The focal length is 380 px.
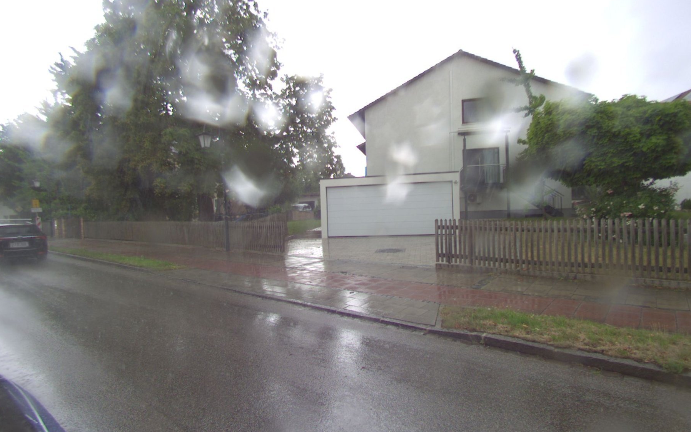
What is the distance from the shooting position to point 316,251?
43.7ft

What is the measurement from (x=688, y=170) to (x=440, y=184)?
7.81m

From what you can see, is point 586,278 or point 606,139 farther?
point 606,139

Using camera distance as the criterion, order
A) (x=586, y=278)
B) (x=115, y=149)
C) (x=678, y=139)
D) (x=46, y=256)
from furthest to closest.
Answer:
(x=115, y=149)
(x=46, y=256)
(x=678, y=139)
(x=586, y=278)

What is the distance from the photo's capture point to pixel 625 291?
21.9ft

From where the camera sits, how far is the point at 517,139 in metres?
21.3

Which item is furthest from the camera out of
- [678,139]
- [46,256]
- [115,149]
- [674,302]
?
[115,149]

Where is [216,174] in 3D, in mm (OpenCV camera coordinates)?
(-6068, -1872, 17835)

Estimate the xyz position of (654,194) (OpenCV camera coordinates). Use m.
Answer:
(7.68, -0.51, 9.72)

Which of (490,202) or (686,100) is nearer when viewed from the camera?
(686,100)

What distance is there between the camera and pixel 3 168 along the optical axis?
34926 mm

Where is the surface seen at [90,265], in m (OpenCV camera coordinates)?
(-8.55, 1.62, 12.69)

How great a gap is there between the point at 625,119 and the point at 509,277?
527 centimetres

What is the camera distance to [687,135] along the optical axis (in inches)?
363

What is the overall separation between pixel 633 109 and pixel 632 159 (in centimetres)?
141

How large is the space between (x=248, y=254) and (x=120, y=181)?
38.1ft

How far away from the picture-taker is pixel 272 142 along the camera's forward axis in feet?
65.5

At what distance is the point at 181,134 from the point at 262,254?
6.64 meters

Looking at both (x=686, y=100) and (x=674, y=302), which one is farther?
(x=686, y=100)

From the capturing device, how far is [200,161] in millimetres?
17292

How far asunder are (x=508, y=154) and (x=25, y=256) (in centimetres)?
2049

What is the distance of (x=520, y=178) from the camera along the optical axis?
17.2 meters

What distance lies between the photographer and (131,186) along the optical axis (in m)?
20.4
